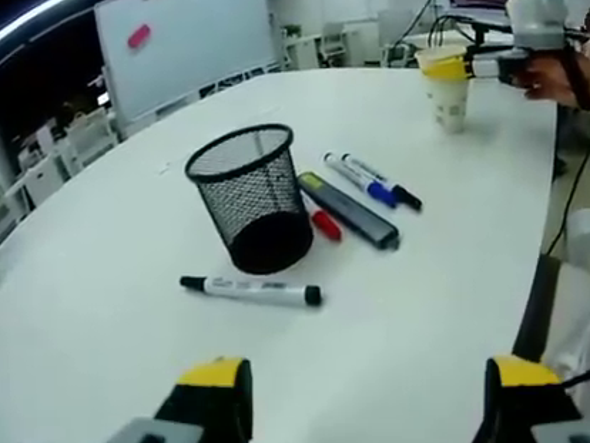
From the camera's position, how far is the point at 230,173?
0.195 metres

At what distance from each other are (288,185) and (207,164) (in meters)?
0.077

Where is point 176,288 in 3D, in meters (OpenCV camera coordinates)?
(-0.118, 0.063, 0.272)

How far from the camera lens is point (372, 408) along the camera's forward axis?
142 mm

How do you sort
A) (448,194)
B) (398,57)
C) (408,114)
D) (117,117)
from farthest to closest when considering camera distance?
(398,57)
(117,117)
(408,114)
(448,194)

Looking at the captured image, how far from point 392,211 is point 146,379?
0.267 metres

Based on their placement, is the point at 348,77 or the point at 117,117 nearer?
the point at 348,77

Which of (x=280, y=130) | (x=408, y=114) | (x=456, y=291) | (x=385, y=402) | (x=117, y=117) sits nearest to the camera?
(x=385, y=402)

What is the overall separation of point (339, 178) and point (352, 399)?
24.8 cm

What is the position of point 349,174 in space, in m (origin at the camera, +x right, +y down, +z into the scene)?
(0.060, -0.052, 0.325)

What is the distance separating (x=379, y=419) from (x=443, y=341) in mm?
64

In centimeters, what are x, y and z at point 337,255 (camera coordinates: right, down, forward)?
(3.5, 2.8, 24.8)

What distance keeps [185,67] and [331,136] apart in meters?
1.091

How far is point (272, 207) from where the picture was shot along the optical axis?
0.722ft

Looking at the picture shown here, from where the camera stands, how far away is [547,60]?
0.706ft

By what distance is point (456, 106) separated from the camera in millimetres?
347

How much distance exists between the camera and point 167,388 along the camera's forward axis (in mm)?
187

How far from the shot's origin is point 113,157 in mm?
823

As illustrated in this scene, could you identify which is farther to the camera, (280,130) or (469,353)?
(280,130)

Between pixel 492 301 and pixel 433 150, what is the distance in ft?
0.786

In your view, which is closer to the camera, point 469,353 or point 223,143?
point 469,353

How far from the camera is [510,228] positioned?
0.209 meters

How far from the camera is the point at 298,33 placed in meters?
4.042
